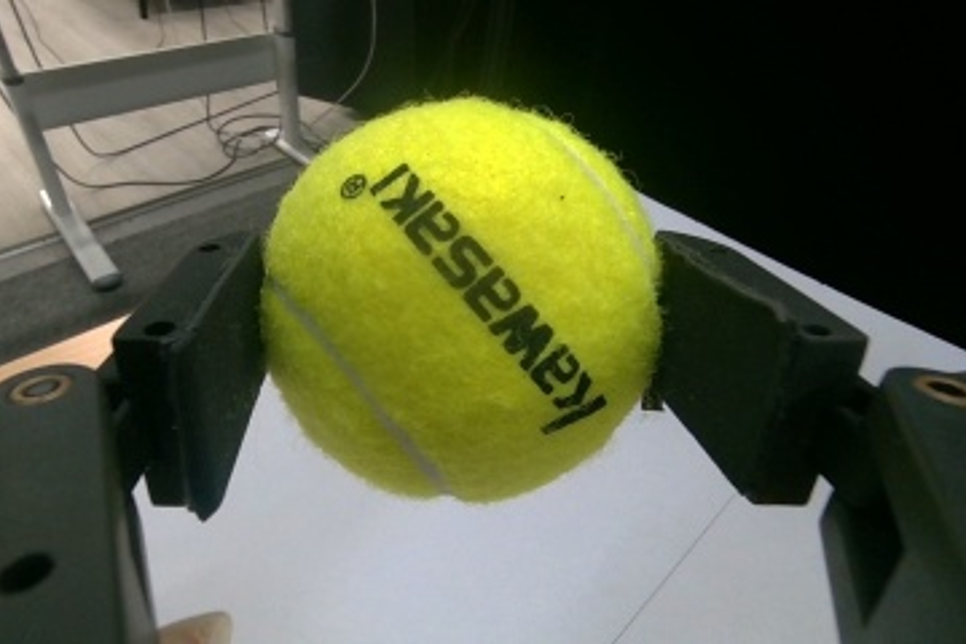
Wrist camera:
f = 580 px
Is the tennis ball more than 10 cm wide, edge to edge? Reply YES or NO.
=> NO
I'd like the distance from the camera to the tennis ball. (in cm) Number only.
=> 8.8
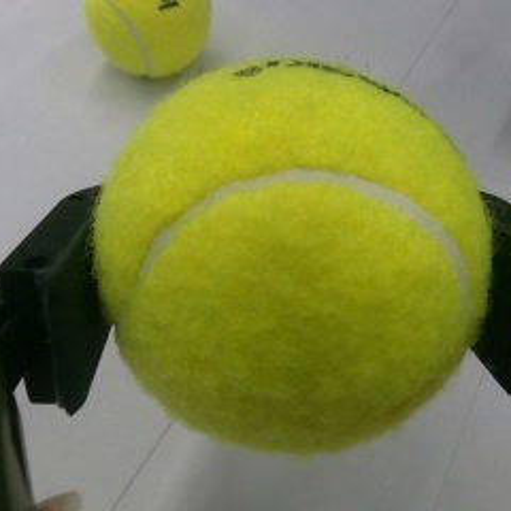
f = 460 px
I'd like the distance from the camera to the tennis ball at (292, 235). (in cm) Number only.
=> 6.5
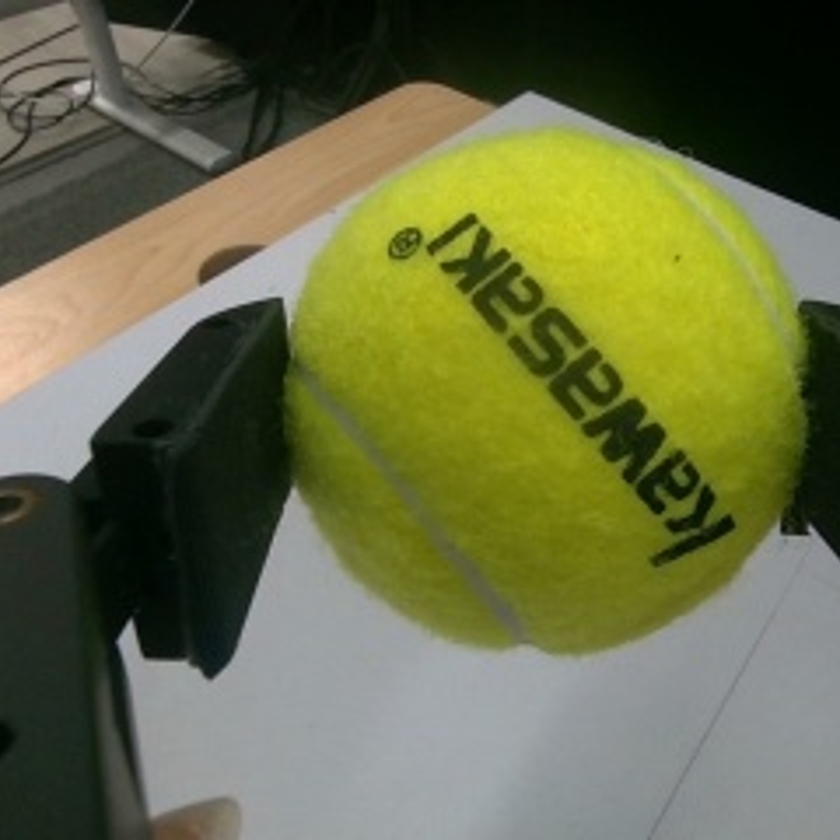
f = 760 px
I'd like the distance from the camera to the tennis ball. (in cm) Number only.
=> 8.8
